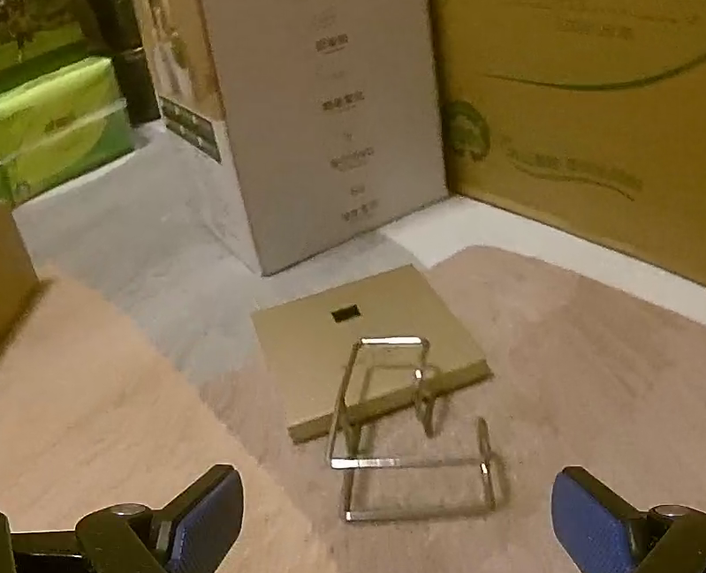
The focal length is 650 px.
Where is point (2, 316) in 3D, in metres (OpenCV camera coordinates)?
(-0.215, 0.016, 0.364)

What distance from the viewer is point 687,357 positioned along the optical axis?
0.26m

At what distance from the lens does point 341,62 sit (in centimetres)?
34.0

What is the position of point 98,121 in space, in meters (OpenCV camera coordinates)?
(-0.237, -0.154, 0.571)

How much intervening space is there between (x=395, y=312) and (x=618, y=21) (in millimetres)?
171

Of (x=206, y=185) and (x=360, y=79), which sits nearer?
(x=360, y=79)

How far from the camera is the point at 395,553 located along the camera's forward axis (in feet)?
0.68

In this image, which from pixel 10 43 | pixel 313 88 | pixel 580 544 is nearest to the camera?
pixel 580 544

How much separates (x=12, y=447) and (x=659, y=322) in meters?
0.31

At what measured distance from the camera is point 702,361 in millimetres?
254

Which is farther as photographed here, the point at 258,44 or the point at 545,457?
the point at 258,44

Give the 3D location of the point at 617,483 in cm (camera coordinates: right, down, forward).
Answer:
(9.3, 7.0, 21.4)

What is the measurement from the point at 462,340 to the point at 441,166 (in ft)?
0.52

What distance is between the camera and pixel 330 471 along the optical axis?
0.24 meters

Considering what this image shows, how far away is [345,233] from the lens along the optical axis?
0.39 metres

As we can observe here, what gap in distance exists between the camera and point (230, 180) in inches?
13.52

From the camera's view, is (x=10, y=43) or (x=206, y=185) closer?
(x=206, y=185)

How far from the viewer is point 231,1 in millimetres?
294

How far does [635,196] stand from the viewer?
308mm

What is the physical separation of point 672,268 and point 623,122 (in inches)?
3.11

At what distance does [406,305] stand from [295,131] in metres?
0.11

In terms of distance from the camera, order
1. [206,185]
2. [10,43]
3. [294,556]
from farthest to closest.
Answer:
[10,43]
[206,185]
[294,556]

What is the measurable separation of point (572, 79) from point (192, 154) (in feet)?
0.73
